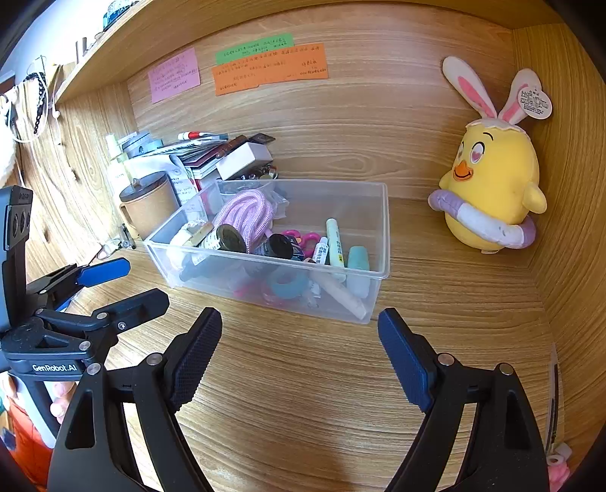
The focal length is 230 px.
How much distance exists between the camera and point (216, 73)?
316 mm

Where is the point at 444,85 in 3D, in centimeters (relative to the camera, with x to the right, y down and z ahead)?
(22.0, -24.9, 23.2)

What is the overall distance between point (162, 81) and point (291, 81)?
29.2 cm

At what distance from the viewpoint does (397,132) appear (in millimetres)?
313

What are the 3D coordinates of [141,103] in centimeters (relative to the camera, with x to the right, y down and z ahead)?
(-37.2, -35.2, 37.5)

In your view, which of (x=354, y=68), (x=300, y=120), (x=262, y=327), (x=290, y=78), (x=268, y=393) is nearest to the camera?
(x=268, y=393)

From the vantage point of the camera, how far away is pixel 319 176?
1.321 feet

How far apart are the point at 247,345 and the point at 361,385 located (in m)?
0.11

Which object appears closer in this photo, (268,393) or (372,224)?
(268,393)

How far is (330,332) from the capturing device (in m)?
0.21

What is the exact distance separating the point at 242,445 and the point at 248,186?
31.7 centimetres

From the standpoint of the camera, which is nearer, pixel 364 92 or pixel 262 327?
pixel 262 327

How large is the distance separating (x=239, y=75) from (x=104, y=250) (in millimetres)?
443

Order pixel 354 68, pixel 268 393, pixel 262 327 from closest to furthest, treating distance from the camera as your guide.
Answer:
pixel 268 393 → pixel 262 327 → pixel 354 68

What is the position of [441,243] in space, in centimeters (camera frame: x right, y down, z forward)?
(19.7, -1.1, 28.0)

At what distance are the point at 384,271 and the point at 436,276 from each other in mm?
128

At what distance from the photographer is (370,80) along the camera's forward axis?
27.1 centimetres

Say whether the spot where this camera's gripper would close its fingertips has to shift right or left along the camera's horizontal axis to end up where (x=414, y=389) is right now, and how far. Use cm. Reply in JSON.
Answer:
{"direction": "right", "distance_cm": 4.1}

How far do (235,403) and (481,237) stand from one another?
0.29 metres

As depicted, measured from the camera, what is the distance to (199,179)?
0.35m

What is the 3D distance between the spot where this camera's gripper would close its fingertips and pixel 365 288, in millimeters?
68

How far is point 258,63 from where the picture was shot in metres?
0.29

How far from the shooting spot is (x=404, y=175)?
35.4cm

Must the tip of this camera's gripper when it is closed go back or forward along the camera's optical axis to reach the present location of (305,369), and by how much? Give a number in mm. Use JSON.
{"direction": "forward", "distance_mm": 54}

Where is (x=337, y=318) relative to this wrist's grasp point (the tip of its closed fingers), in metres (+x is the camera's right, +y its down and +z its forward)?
(0.036, 0.027, 0.086)

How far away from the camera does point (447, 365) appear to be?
0.213 ft

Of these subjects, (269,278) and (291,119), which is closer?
(269,278)
